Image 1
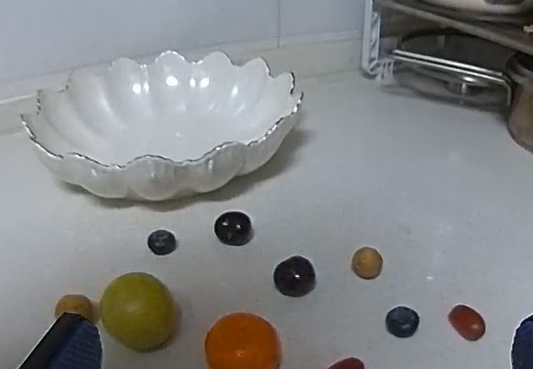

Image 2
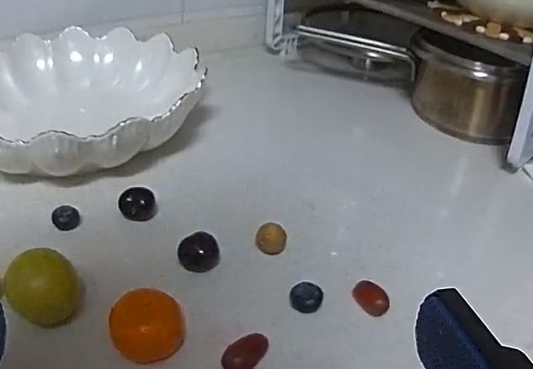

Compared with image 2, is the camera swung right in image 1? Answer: No
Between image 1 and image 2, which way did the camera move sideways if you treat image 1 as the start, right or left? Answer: Right
